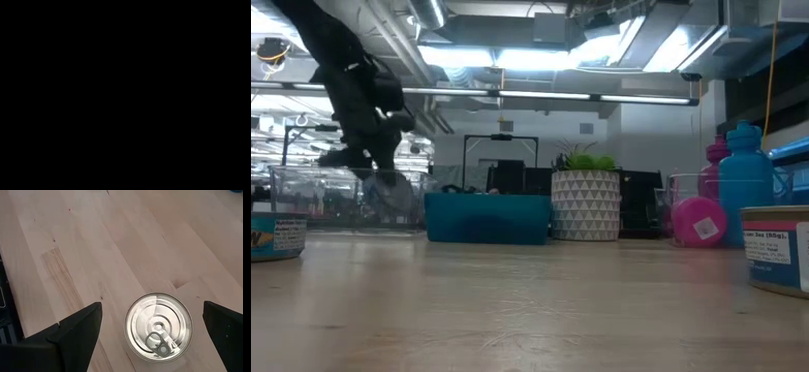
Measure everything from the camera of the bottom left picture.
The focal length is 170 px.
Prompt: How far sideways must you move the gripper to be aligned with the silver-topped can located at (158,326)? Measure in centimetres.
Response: right by 1.5

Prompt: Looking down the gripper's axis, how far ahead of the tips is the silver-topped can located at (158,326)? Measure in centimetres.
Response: 8.0

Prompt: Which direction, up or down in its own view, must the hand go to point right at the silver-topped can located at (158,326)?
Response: down

